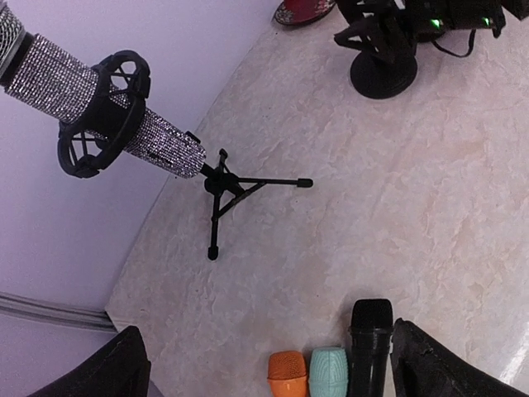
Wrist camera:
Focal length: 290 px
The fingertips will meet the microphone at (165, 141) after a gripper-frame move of 80mm left, 31mm up and 157mm forward.
